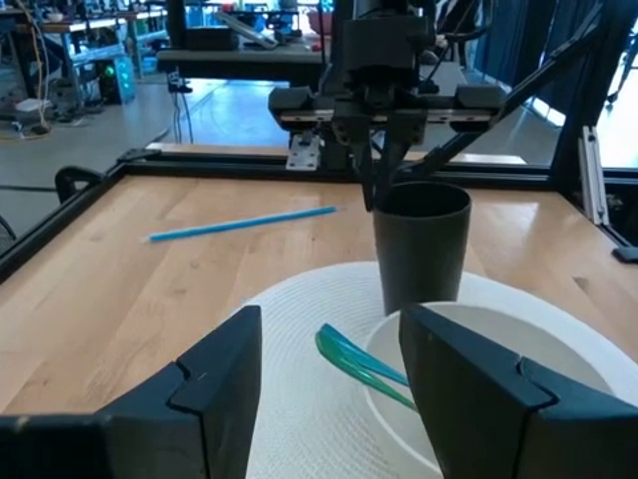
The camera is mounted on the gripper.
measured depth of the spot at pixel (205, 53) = 105.6 centimetres
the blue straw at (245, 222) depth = 58.1 centimetres
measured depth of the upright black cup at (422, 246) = 34.0 centimetres
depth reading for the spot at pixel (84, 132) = 371.1 centimetres
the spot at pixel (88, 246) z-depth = 51.4 centimetres
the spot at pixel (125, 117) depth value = 413.1 centimetres
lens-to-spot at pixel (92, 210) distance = 59.8 centimetres
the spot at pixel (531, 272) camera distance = 50.7 centimetres
